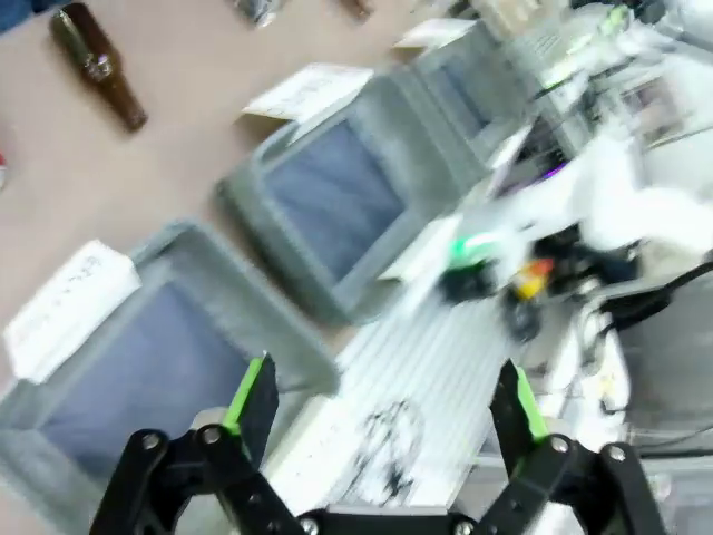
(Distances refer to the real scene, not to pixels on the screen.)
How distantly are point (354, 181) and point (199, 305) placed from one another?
0.278 m

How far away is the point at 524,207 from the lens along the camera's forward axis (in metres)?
0.790

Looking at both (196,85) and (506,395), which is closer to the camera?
(506,395)

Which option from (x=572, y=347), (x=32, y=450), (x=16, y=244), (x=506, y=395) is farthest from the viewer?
(x=572, y=347)

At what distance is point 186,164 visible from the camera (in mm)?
425

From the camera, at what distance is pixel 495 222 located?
0.840 meters

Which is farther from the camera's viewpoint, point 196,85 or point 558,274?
point 558,274

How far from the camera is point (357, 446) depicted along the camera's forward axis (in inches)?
25.80

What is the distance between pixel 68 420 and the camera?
0.297 metres

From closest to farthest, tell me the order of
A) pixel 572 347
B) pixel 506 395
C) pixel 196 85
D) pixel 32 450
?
pixel 506 395 < pixel 32 450 < pixel 196 85 < pixel 572 347

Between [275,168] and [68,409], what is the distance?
1.192 feet

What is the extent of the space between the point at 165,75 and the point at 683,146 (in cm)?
281.3

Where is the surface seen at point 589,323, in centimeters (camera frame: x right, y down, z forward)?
(69.7, 15.1, 106.6)

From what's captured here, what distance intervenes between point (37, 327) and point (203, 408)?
0.623 ft

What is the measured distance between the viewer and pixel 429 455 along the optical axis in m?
0.753

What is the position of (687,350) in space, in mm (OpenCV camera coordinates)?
(2207, 514, 2009)

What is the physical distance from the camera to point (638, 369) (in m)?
2.244

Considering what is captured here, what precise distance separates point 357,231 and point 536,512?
0.492m

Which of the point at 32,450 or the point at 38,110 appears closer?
the point at 32,450

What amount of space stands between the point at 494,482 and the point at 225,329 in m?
0.700

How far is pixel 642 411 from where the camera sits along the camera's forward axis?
2.031 m

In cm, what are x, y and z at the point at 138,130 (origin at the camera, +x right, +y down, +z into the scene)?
(-24.7, -16.2, 39.4)

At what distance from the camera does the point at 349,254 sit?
53.1 cm
